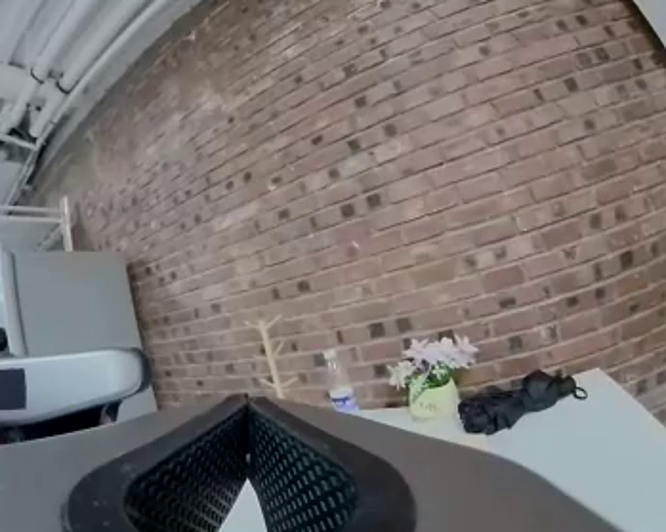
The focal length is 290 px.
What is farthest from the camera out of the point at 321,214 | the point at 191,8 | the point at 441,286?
the point at 191,8

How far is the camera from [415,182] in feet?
2.593

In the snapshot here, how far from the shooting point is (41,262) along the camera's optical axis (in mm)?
664

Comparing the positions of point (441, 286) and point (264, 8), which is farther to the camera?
point (264, 8)

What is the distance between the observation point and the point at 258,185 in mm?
918

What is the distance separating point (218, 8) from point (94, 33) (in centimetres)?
60.2

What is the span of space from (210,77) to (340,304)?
39.52 inches

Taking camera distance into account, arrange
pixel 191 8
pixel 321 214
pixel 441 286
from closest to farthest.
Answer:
pixel 441 286
pixel 321 214
pixel 191 8

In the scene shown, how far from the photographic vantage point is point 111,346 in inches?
34.98

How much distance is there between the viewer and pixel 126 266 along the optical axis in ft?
3.727

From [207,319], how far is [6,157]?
195.7cm

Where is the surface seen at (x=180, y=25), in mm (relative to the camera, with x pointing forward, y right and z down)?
(986, -649, -1165)

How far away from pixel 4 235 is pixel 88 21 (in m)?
1.283

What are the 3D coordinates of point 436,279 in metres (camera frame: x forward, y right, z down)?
(0.789, 0.275, 0.036)

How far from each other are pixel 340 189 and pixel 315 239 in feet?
0.541

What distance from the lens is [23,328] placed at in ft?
1.860

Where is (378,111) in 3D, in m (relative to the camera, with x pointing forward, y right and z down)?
(0.801, 0.150, -0.444)

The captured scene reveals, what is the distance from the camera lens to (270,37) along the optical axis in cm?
87.2

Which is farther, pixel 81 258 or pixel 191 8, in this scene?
pixel 191 8

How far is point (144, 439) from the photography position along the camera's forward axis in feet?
0.195

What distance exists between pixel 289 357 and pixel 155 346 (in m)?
0.668

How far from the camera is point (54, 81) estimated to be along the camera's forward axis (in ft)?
2.862

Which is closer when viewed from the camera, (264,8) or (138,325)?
(264,8)
